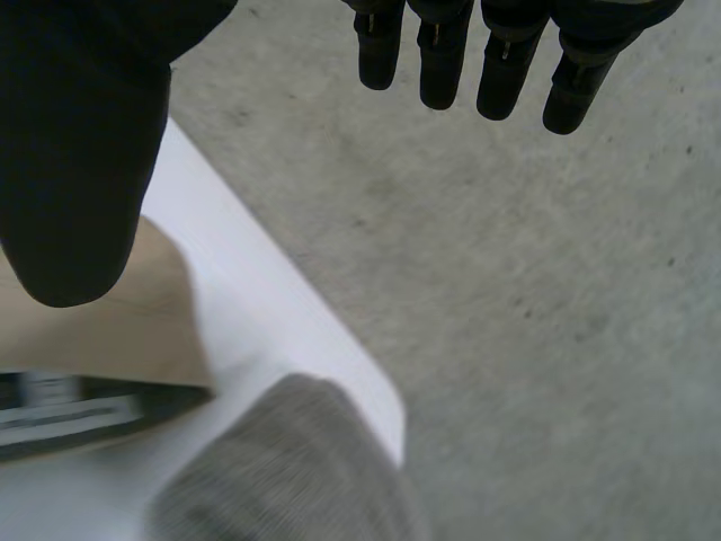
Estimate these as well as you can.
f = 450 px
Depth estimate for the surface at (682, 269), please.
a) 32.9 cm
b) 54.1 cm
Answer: b
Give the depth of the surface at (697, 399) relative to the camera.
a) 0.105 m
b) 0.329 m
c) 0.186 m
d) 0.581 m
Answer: d
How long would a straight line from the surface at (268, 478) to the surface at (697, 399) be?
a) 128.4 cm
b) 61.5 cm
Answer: b
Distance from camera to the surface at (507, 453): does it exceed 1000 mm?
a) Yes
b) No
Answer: b
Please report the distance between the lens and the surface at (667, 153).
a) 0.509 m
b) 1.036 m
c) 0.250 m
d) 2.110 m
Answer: a
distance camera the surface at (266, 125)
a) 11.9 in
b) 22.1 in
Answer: b
